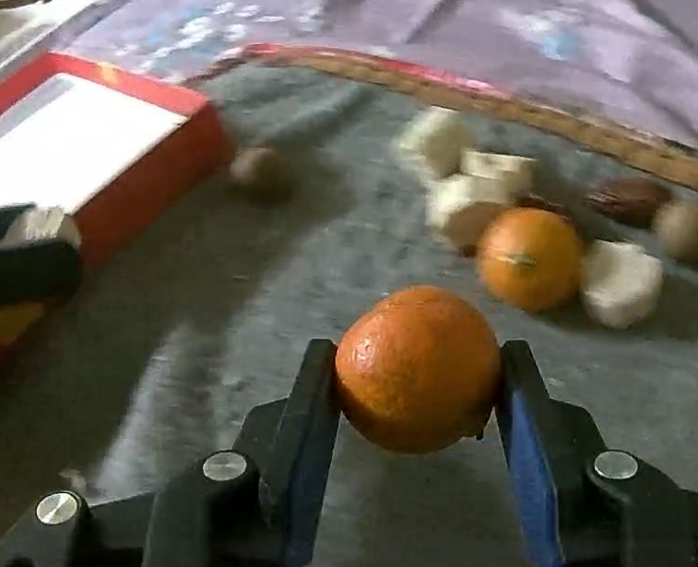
The spot at (x=680, y=493) and the orange at (x=419, y=369): which of them is farther from the lens?
The orange at (x=419, y=369)

Is the distance from the camera to the spot at (x=430, y=358) greater than the distance to the spot at (x=412, y=88)?
No

Tell me: the spot at (x=485, y=254) or the spot at (x=276, y=254), which is nearer the camera?
The spot at (x=485, y=254)

please estimate depth for the spot at (x=257, y=361)
Give it in millimetres.
205 mm

Range to the spot at (x=533, y=25), in millimetres?
295 mm

